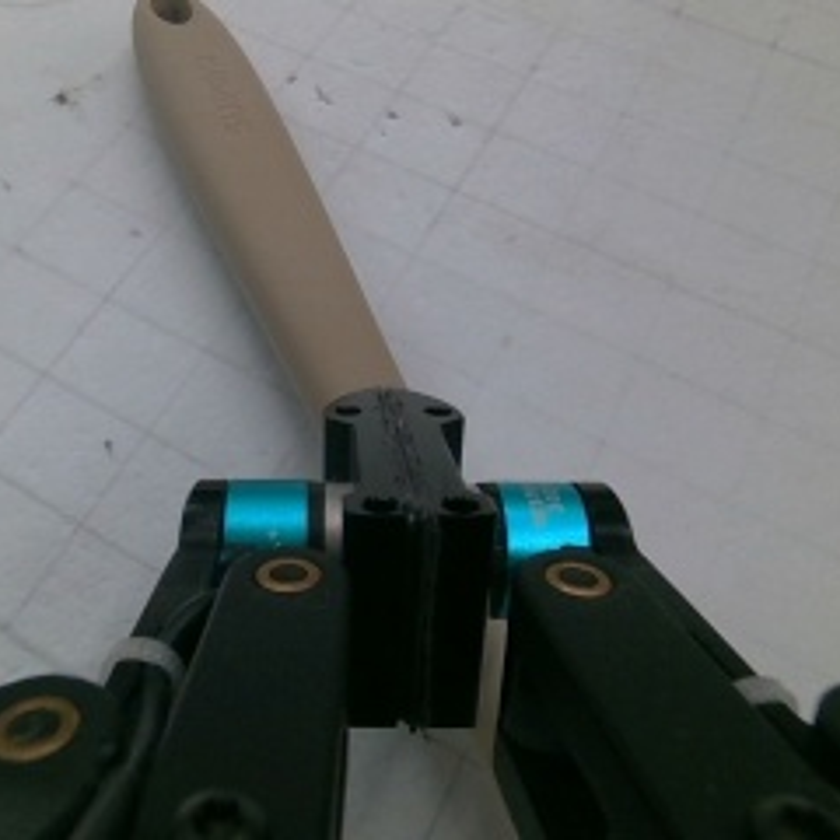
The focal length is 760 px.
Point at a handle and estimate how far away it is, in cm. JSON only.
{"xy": [253, 187], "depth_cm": 14.1}
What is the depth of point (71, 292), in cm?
15.0
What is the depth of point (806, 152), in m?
0.166
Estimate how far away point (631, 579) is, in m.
0.069
